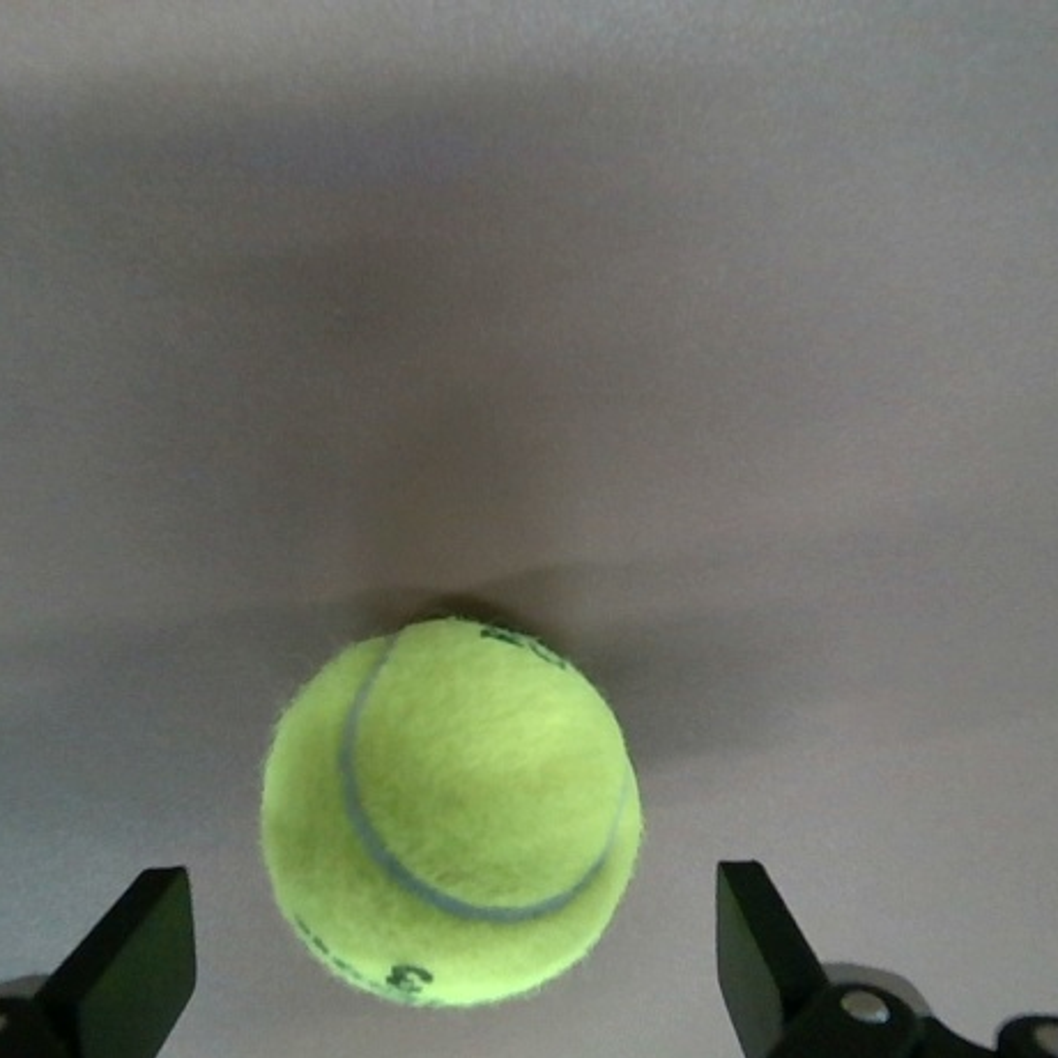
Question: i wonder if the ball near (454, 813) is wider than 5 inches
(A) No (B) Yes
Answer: A

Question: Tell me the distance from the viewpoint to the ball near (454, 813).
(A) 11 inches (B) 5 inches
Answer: B

